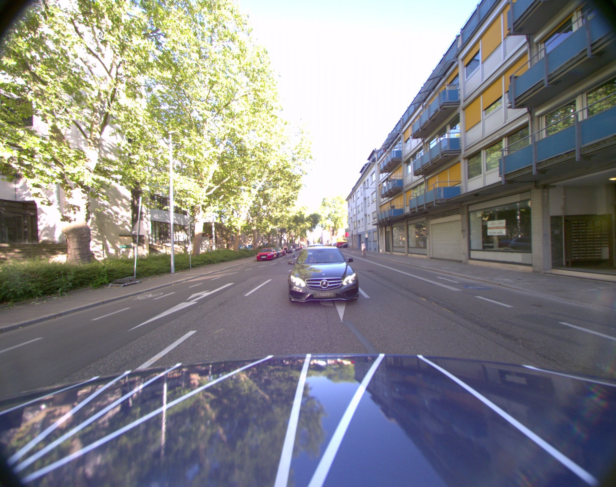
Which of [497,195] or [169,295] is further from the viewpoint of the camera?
[497,195]

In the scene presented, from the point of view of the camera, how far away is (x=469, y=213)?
11.9 meters

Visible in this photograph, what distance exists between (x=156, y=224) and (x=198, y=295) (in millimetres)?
29404

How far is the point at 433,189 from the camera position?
15542 mm

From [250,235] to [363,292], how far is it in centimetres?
6091

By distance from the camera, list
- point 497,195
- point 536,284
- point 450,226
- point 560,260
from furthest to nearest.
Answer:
point 450,226
point 497,195
point 560,260
point 536,284

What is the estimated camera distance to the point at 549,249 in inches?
319

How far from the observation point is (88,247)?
9099 mm

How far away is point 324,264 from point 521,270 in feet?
28.0

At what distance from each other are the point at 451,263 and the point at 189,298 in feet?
48.1

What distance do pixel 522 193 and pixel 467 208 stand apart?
10.6 ft

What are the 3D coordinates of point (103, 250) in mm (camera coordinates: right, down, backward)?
(-14713, 335, -15432)

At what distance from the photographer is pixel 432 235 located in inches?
631

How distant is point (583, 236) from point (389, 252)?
17.5m

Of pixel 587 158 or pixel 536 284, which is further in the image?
pixel 536 284

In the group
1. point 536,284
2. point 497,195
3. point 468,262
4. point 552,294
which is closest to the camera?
point 552,294

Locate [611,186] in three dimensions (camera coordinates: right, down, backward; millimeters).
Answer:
(11096, -2164, -7942)

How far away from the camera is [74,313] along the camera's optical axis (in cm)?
620

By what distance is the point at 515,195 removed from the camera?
30.4 feet

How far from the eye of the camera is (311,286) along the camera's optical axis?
16.7 ft

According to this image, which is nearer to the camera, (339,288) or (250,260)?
(339,288)

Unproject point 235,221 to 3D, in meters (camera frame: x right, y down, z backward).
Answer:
(-8.21, -2.67, -24.07)

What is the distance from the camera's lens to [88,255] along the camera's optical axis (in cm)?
913
